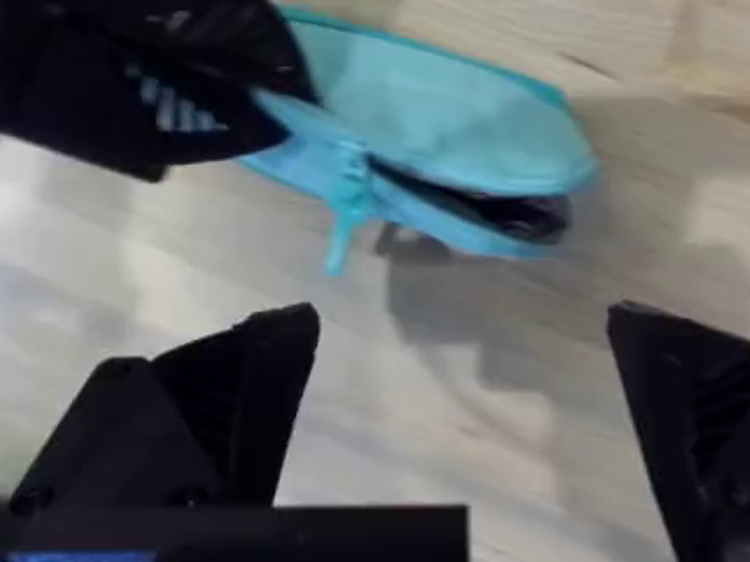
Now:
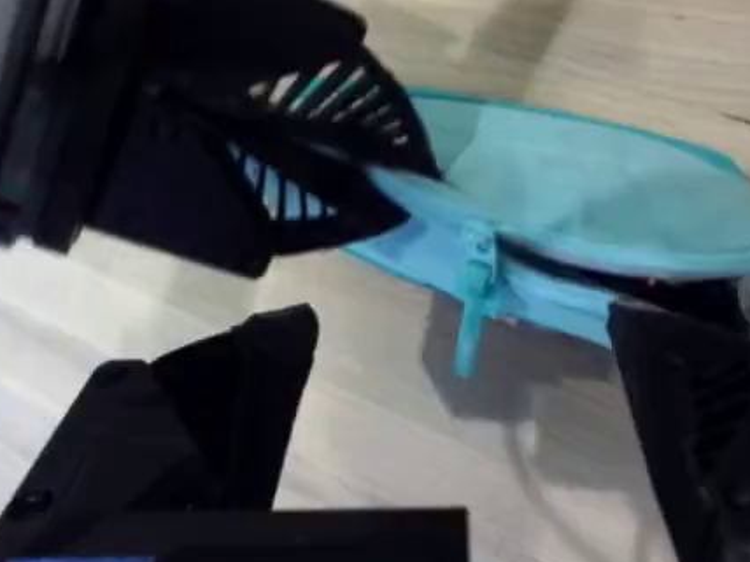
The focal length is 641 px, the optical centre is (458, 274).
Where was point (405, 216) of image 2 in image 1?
[287, 134]
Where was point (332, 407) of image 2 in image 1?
[217, 296]
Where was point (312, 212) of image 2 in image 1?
[204, 127]
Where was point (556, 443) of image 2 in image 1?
[416, 322]
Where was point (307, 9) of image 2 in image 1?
out of view
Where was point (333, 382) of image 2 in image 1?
[218, 274]
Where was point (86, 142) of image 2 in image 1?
[14, 54]
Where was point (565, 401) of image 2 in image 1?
[424, 288]
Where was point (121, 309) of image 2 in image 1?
out of view
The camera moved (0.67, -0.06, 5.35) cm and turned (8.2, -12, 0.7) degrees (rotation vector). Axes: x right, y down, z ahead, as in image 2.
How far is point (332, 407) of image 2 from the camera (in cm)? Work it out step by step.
Match in image 1: (217, 296)
Lens distortion: small
Corrected for the turn = (217, 296) rotated by (-8.2, 12, -0.7) degrees = (360, 388)
Disparity in x = 360 - 332 = 28 px
Pixels from centre = 360 - 458 = -98 px
Depth = (focal length * move right - pixels from centre * move ahead) / disparity = (641 * 0.67 - (-98) * 5.35) / 28 = (429.47 - (-524.3)) / 28 = 953.77 / 28 = 34.1 cm
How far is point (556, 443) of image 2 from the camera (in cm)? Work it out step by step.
Match in image 1: (416, 322)
Lens distortion: small
Corrected for the turn = (416, 322) rotated by (-8.2, 12, -0.7) degrees = (553, 417)
Disparity in y = 417 - 443 = -26 px
Pixels from centre = 417 - 274 = 143 px
Depth = (focal length * move down - pixels from centre * move ahead) / disparity = (641 * (-0.06) - 143 * 5.35) / (-26) = (-38.46 - 765.05) / (-26) = -803.51 / (-26) = 30.9 cm
